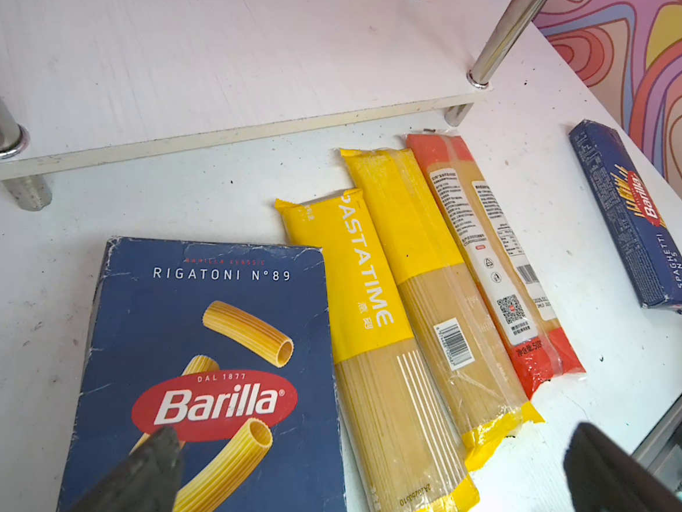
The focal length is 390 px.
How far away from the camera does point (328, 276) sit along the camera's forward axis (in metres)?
0.339

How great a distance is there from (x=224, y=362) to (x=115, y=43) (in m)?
0.269

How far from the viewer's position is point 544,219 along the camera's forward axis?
1.596 feet

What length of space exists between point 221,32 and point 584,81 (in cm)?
71.4

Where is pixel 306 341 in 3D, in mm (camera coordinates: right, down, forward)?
(-21, 52, 268)

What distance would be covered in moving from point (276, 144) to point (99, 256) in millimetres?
189

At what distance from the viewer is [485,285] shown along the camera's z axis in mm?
379

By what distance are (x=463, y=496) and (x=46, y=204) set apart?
0.387m

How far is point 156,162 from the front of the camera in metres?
0.371

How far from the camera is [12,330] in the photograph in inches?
11.36

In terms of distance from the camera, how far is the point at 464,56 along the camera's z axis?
476 mm

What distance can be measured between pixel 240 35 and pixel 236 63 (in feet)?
0.128

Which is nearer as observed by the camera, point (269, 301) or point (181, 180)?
point (269, 301)

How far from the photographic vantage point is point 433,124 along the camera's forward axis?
19.83 inches

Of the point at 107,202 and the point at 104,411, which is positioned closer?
the point at 104,411

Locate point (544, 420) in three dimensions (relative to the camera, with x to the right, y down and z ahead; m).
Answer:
(0.187, 0.140, 0.351)

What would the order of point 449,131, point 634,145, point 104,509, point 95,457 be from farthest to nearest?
point 634,145 > point 449,131 > point 95,457 > point 104,509

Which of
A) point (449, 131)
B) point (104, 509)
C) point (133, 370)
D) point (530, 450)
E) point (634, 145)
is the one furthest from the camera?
point (634, 145)

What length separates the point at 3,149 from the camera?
0.879ft

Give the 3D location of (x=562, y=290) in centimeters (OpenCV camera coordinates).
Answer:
(26.3, 3.8, 44.3)

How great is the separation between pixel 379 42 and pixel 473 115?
18.1 centimetres

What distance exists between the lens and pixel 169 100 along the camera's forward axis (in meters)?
0.323

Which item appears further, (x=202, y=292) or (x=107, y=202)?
(x=107, y=202)
